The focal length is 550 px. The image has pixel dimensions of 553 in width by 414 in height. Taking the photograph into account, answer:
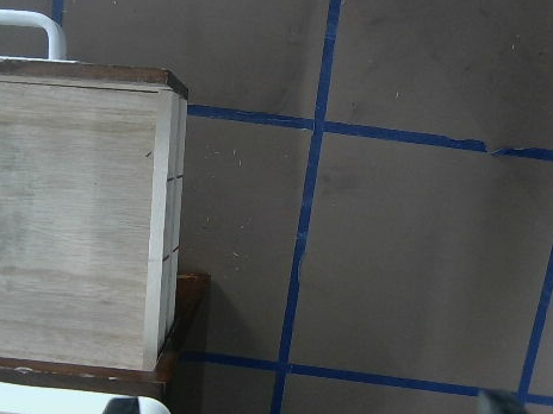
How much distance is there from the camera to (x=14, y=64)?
0.322 metres

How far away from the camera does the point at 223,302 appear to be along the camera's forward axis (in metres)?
0.533

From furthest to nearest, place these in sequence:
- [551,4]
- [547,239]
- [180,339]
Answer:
[547,239]
[551,4]
[180,339]

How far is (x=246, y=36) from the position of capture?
19.24 inches

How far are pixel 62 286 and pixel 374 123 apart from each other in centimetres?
29.7

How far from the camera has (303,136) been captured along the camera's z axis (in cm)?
50.5

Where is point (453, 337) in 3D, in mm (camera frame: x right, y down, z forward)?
(171, 126, 539)

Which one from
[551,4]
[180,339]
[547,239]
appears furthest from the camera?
[547,239]

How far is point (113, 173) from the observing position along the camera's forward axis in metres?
0.391

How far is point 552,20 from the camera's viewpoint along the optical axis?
19.15 inches

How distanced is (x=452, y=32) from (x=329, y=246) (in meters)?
0.220

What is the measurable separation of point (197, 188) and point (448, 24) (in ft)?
0.876

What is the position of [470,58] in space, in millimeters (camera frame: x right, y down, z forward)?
(171, -131, 492)

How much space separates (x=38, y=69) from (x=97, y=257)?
0.139 metres

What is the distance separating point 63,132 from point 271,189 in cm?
19.5

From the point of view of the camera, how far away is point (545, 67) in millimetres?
493

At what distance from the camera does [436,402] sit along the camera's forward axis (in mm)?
551

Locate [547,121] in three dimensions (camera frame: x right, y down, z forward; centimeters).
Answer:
(24.3, -7.6, 50.2)

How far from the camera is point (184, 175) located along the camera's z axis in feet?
1.675

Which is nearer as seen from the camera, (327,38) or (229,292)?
(327,38)

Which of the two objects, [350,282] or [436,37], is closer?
[436,37]

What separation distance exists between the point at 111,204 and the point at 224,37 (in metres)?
0.190

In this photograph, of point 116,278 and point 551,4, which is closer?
point 116,278
